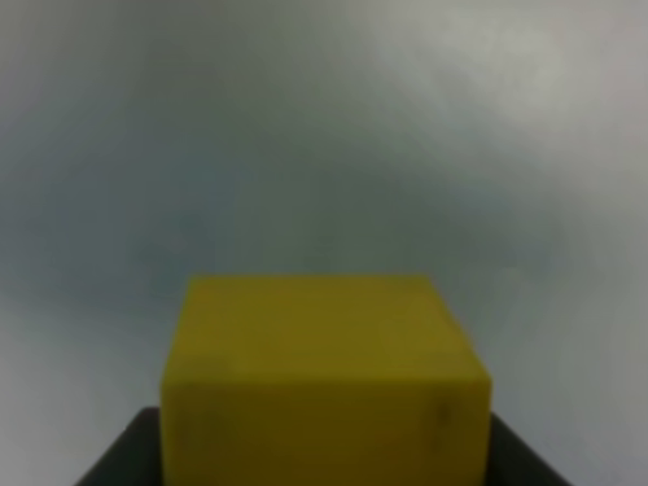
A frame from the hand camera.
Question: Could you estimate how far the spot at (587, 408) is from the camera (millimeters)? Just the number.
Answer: 201

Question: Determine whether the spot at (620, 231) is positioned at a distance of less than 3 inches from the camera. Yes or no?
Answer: No.

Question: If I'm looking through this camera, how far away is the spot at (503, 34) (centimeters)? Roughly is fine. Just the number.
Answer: 17

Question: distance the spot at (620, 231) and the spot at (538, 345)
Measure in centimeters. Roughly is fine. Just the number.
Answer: 3

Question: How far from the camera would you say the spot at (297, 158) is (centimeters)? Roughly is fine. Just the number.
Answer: 18

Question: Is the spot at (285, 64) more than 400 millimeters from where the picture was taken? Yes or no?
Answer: No.

